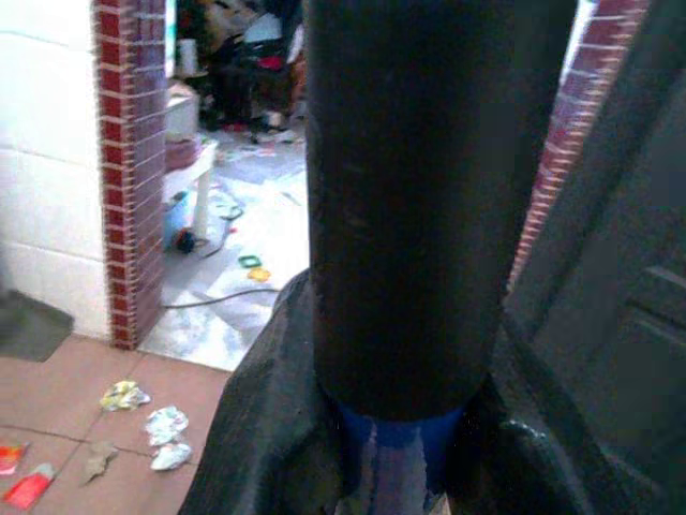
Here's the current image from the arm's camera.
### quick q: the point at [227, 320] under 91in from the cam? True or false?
True.

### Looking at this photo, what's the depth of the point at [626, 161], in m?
0.822m, roughly.

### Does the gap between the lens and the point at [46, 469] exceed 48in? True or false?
False.

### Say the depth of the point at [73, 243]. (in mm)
1024mm from the camera.

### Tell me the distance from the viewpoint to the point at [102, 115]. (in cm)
Close to 86.6cm.

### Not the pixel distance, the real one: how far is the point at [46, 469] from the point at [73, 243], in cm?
Somewhere around 47.8cm.

